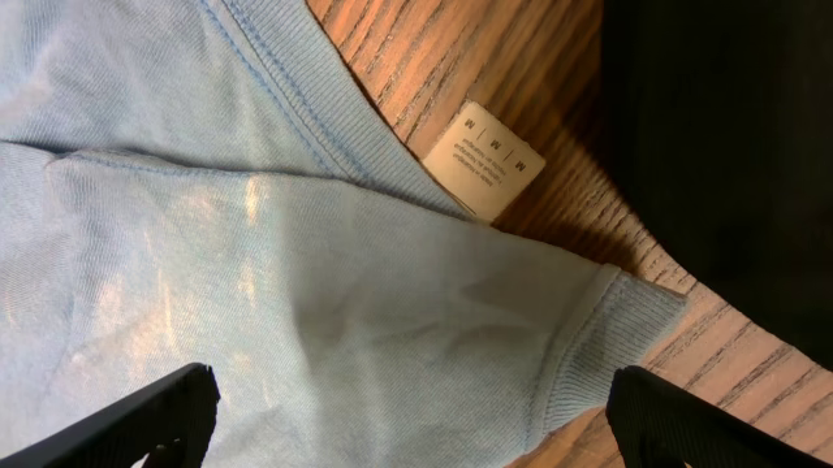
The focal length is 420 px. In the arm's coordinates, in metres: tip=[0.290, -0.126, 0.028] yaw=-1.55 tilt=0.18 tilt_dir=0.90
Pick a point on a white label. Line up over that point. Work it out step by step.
White label: pixel (482, 161)
Going straight down, the gripper lands at: (429, 309)
Error right in the image ≈ 0.014 m
Error up in the image ≈ 0.046 m
Image right, in the arm's axes = (cos(yaw), sin(yaw)) = (cos(-1.55), sin(-1.55)) = (0.021, -1.000)
Image up, in the arm's axes = (-sin(yaw), cos(yaw)) = (1.000, 0.021)
Move = error right × image right + error up × image up = 0.014 × (0.021, -1.000) + 0.046 × (1.000, 0.021) = (0.046, -0.013) m
Goal = tip + move = (0.290, -0.126) + (0.046, -0.013) = (0.336, -0.139) m
Distance to move = √(0.046² + (-0.013)²) = 0.048 m
Lined up before moving (within 0.02 m)? 0.048 ≥ 0.02, so no
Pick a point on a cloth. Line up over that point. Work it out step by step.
Cloth: pixel (236, 235)
Going straight down, the gripper lands at: (429, 309)
Error right in the image ≈ -0.062 m
Error up in the image ≈ 0.020 m
Image right, in the arm's axes = (cos(yaw), sin(yaw)) = (cos(-1.55), sin(-1.55)) = (0.021, -1.000)
Image up, in the arm's axes = (-sin(yaw), cos(yaw)) = (1.000, 0.021)
Move = error right × image right + error up × image up = -0.062 × (0.021, -1.000) + 0.020 × (1.000, 0.021) = (0.019, 0.062) m
Goal = tip + move = (0.290, -0.126) + (0.019, 0.062) = (0.309, -0.064) m
Distance to move = √(0.019² + 0.062²) = 0.065 m
Lined up before moving (within 0.02 m)? 0.065 ≥ 0.02, so no
